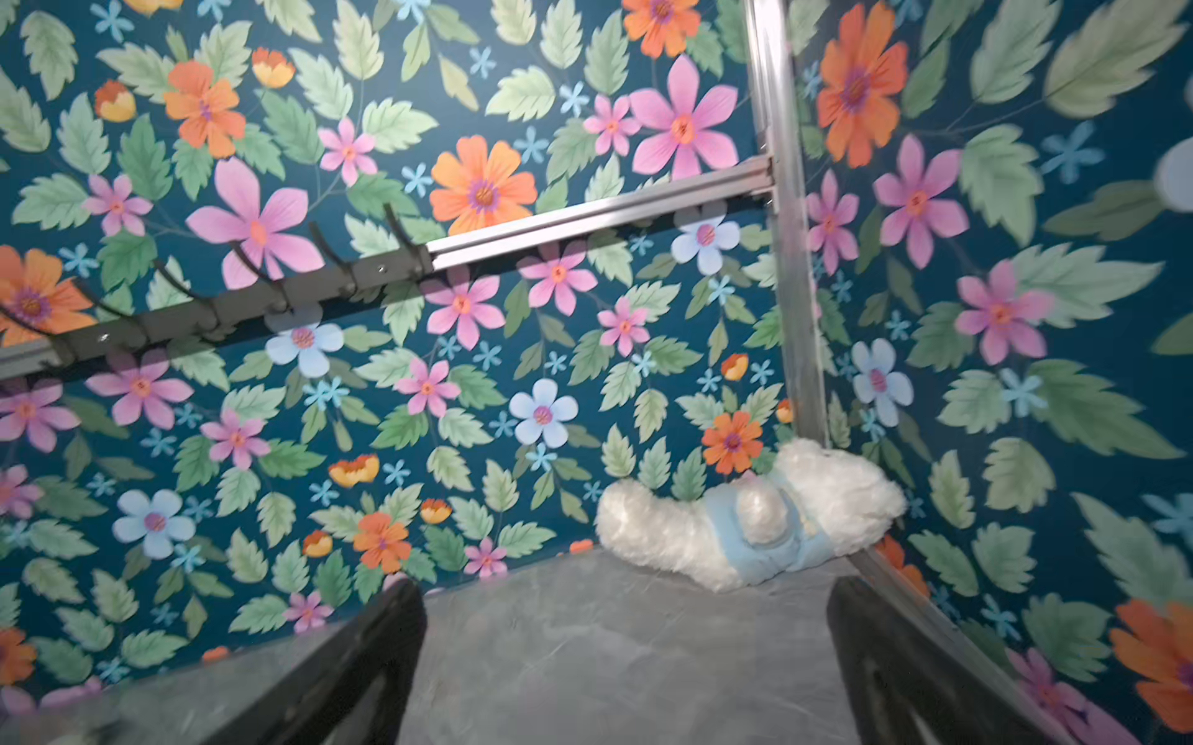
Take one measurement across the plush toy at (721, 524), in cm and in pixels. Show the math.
Actual size ≈ 26.4 cm
Edge pixels: (611, 550), (893, 484)
Size in the image = √((893 - 611)² + (550 - 484)²) = 290 px
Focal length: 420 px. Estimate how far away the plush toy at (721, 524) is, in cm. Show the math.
Depth = focal length × actual size / size in the image = 420 × 26.4 / 290 = 38.2 cm
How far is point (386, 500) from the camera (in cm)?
53.9
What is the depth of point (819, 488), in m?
0.40
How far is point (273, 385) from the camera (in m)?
0.49
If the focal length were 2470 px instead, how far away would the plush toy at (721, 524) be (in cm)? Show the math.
Depth = focal length × actual size / size in the image = 2470 × 26.4 / 290 = 224.9 cm
